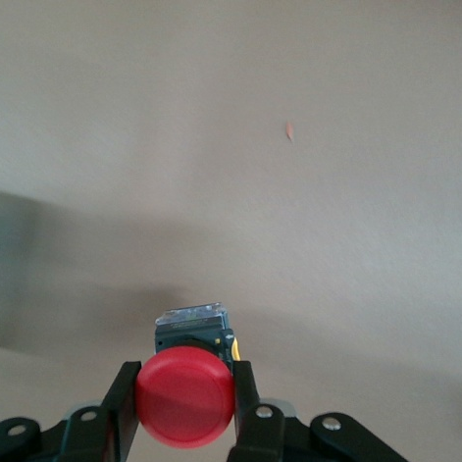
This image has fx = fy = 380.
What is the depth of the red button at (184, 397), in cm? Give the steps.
Real size ≈ 3.6 cm
Edges: (184, 346), (184, 447)
Apparent size = 447 - 346 = 101 px
Distance = focal length × real size / apparent size = 380 × 3.6 / 101 = 13.5 cm
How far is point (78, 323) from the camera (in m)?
0.272
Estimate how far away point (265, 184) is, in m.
0.267
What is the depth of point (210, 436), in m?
0.138
